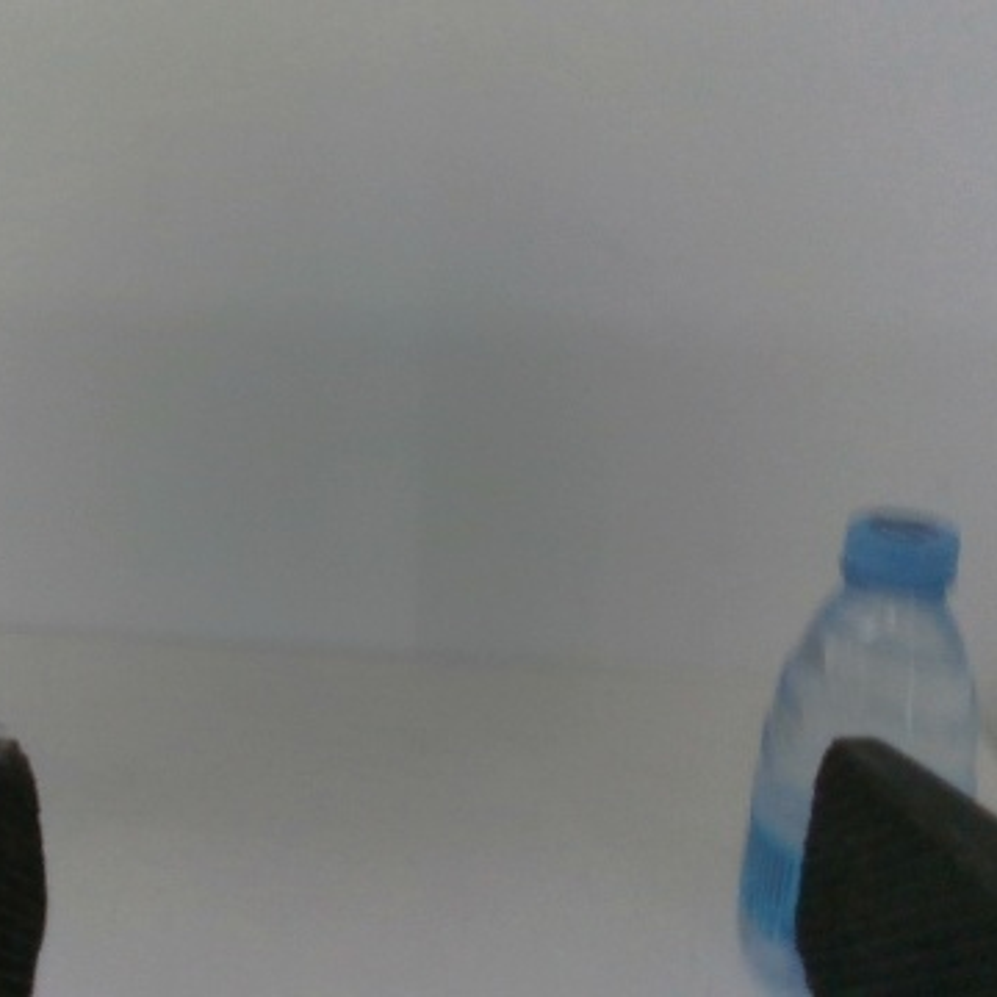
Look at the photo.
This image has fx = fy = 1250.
- how far sideways is the bottle from the tool tip
A. right by 6 inches
B. left by 6 inches
- A. right by 6 inches
- What is the projected distance from the fingertips to the bottle along the approach direction?
A. 9 inches
B. 3 inches
C. 6 inches
- A. 9 inches
